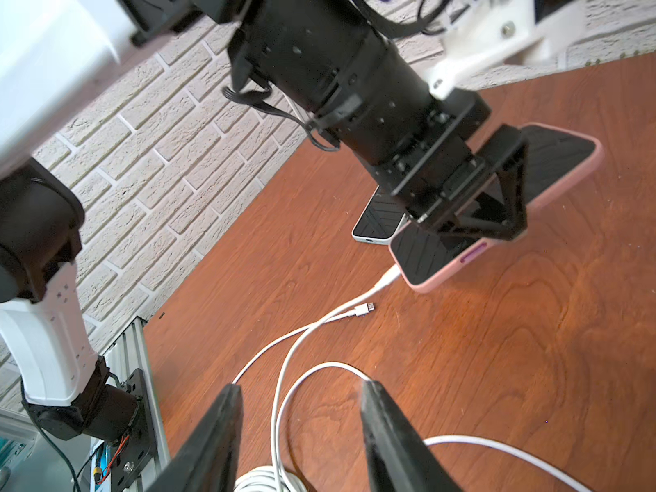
**Tell me the sideways offset of the pink case near (590, 165) relative to the end effector. Answer in a sentence.**
Compared with the fingertips, the pink case near (590, 165) sits off to the side by 192mm to the right.

**what in-plane offset gets the end effector aligned with the phone near (565, 154) in the wrist cam view
Answer in a sentence.**
The horizontal and vertical correction to target the phone near (565, 154) is 188mm to the right and 51mm up.

**According to the camera on the gripper, do we move up or down to point at the pink case near (590, 165)? Answer in a sentence.**
From the wrist cam's viewpoint, getting the tool on the pink case near (590, 165) means going up.

